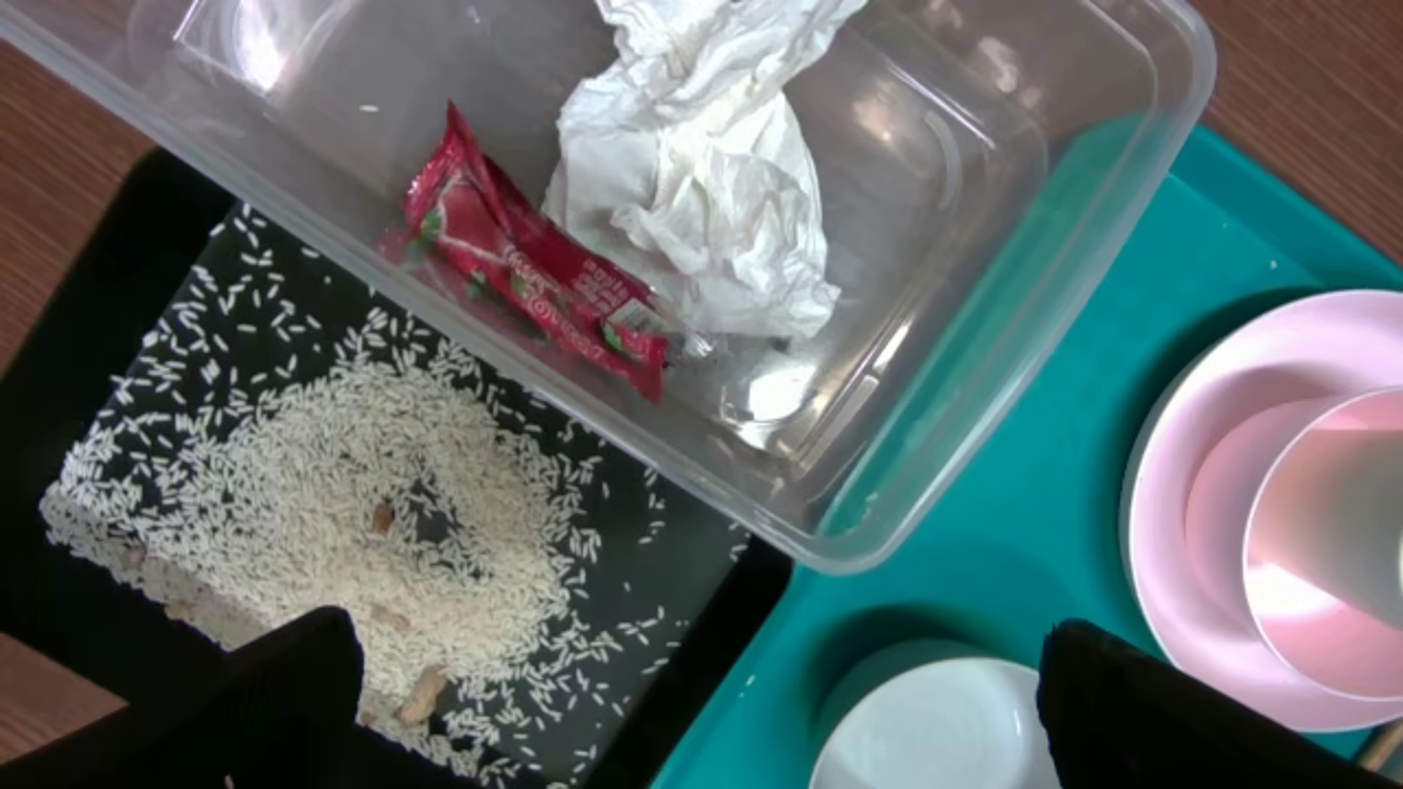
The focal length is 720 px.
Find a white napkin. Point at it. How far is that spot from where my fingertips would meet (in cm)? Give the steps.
Where the fingertips would meet: at (697, 648), depth ≈ 9.5 cm
White napkin: at (685, 185), depth ≈ 25.2 cm
Ahead = object depth - fingertip depth = 25.2 - 9.5 = 15.7 cm
Right of the fingertips ≈ -0.6 cm
Down from the fingertips ≈ -10.9 cm
Total distance = sqrt(ahead^2 + right^2 + down^2) = sqrt(15.7^2 + (-0.6)^2 + (-10.9)^2) = 19.1 cm
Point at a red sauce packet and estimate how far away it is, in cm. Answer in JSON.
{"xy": [470, 215], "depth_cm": 25.6}
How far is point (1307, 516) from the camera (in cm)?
24.8
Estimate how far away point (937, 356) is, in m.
0.287
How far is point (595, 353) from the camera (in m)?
0.223
